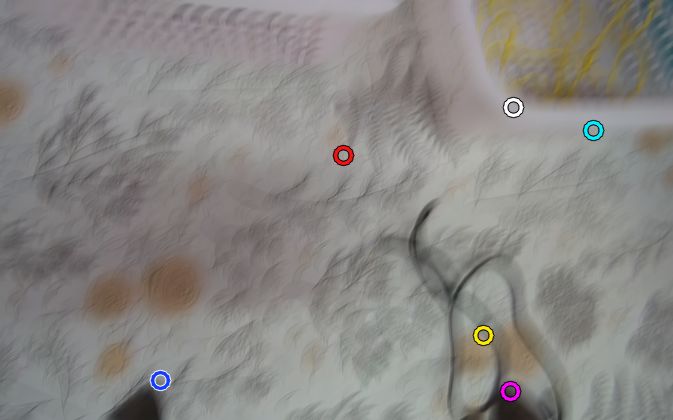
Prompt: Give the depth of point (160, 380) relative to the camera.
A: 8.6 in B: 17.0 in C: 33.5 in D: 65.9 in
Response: A

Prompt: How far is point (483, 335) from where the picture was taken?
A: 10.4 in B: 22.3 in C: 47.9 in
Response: A

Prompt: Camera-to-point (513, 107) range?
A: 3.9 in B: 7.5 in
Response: B

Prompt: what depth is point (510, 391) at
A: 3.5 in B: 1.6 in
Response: A

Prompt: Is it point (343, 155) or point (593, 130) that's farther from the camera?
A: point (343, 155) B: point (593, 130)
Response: A

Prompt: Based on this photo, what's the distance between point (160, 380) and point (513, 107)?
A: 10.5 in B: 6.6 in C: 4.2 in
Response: A

